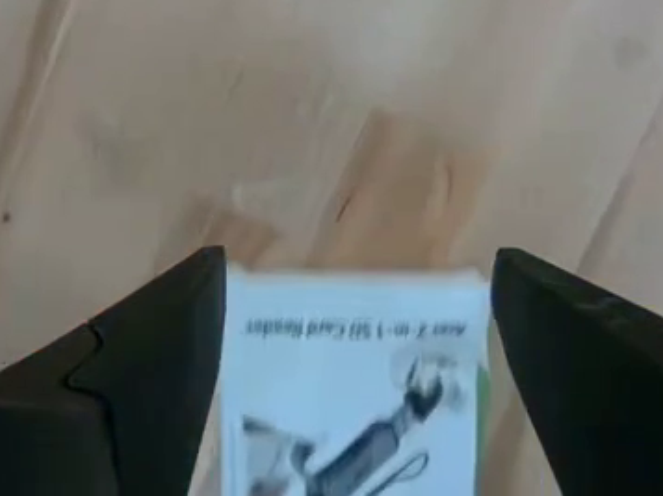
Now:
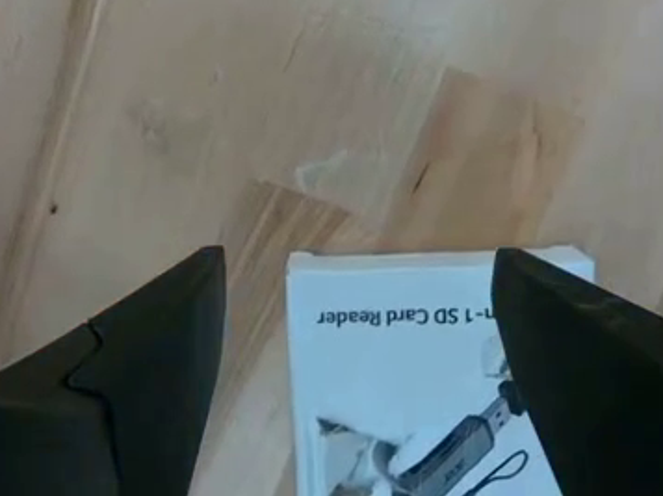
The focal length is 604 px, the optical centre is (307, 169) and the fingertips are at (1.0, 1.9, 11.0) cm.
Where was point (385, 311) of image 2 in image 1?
[306, 324]
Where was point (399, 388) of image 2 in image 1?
[317, 394]
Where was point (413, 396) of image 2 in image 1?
[329, 399]
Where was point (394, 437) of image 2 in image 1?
[312, 437]
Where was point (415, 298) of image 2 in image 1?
[335, 312]
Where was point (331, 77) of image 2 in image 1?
[269, 109]
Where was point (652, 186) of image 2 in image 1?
[548, 219]
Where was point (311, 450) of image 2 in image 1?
[234, 448]
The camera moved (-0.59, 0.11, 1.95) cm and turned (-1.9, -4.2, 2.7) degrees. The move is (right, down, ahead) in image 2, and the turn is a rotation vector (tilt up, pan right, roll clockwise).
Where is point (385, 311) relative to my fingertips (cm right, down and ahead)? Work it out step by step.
In image 1: (306, 324)
Lens distortion: small
With the camera's turn undone = (306, 324) rotated by (1.9, 4.2, -2.7) degrees = (357, 302)
Shift in x = 357 - 385 = -28 px
Pixels from centre = 357 - 307 = 50 px
Depth = (focal length · move right - pixels from centre · move ahead) / shift = (604 · (-0.59) - 50 · 1.95) / (-28) = (-356.36 - 97.5) / (-28) = -453.86 / (-28) = 16.2 cm
Right of the camera = (x - centre x) · depth / focal length = (385 - 307) · 16.2 / 604 = 2.1 cm
Down from the camera = (y - centre y) · depth / focal length = (311 - 169) · 16.2 / 604 = 3.8 cm
From the fingertips = (right, down, depth) - fingertips = (2.1, 3.8, 16.2) - (1.0, 1.9, 11.0) = (1.1, 1.9, 5.2) cm
Would the fingertips close on that exact spot? no
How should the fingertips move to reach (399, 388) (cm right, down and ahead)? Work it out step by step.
In image 1: (317, 394)
Lens distortion: small
With the camera's turn undone = (317, 394) rotated by (1.9, 4.2, -2.7) degrees = (371, 371)
Shift in x = 371 - 399 = -28 px
Pixels from centre = 371 - 307 = 64 px
Depth = (focal length · move right - pixels from centre · move ahead) / shift = (604 · (-0.59) - 64 · 1.95) / (-28) = (-356.36 - 124.8) / (-28) = -481.16 / (-28) = 17.2 cm
Right of the camera = (x - centre x) · depth / focal length = (399 - 307) · 17.2 / 604 = 2.6 cm
Down from the camera = (y - centre y) · depth / focal length = (388 - 169) · 17.2 / 604 = 6.2 cm
From the fingertips = (right, down, depth) - fingertips = (2.6, 6.2, 17.2) - (1.0, 1.9, 11.0) = (1.6, 4.3, 6.2) cm
Would the fingertips close on that exact spot? no
